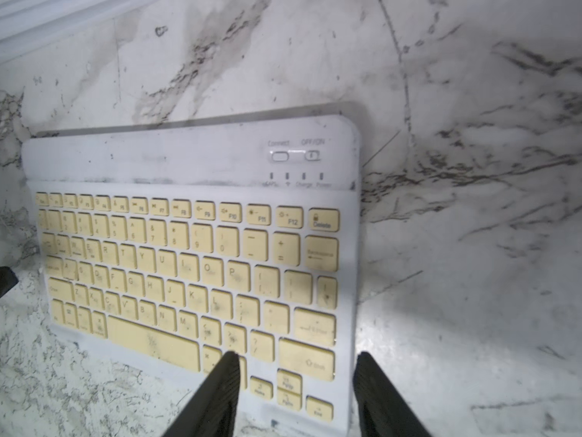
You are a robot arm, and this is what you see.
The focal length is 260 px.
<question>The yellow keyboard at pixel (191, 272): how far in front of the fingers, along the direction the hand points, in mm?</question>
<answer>approx. 60 millimetres</answer>
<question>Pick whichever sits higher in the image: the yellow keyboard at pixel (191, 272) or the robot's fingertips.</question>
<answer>the yellow keyboard at pixel (191, 272)</answer>
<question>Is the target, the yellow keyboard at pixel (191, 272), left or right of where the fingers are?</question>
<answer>left</answer>
